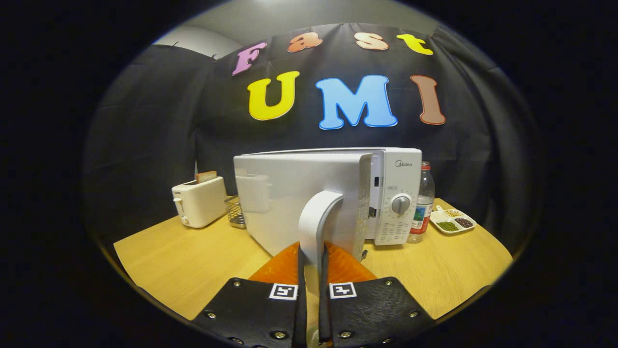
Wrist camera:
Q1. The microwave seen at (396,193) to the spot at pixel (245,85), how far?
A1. Best guess: 95.0 centimetres.

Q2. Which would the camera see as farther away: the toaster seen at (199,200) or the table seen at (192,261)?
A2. Probably the toaster.

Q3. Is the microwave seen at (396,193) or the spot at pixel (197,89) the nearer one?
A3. The microwave seen at (396,193) is closest.

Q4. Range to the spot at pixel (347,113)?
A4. About 59.8 centimetres from the camera.

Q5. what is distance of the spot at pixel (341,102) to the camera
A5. 59.1 centimetres from the camera.

